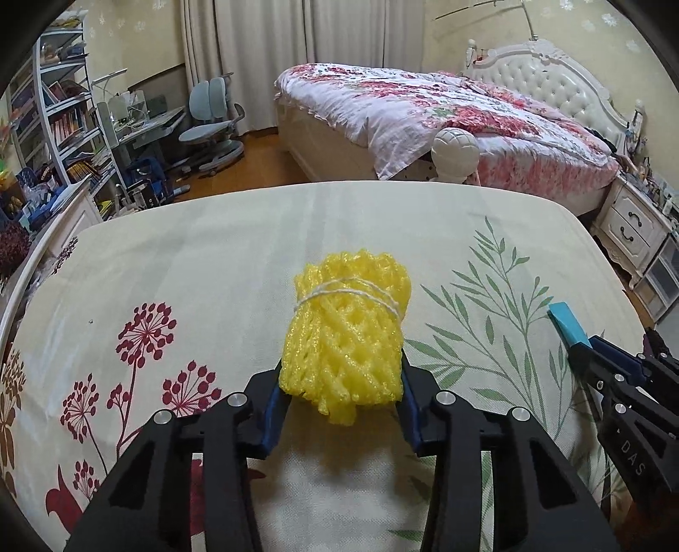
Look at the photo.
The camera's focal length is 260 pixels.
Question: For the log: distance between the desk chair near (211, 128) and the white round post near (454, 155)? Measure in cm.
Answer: As the crow flies, the desk chair near (211, 128) to the white round post near (454, 155) is 200.2 centimetres.

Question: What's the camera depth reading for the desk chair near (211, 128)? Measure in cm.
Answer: The range from the camera to the desk chair near (211, 128) is 160.2 centimetres.

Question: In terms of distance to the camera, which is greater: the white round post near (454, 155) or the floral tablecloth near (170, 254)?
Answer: For the white round post near (454, 155) versus the floral tablecloth near (170, 254), the deeper object is the white round post.

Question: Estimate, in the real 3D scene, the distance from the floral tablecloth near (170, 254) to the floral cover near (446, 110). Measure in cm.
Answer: distance from the floral tablecloth near (170, 254) to the floral cover near (446, 110) is roughly 61.8 centimetres

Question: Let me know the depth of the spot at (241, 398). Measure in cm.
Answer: The estimated depth of the spot at (241, 398) from the camera is 7.5 centimetres.

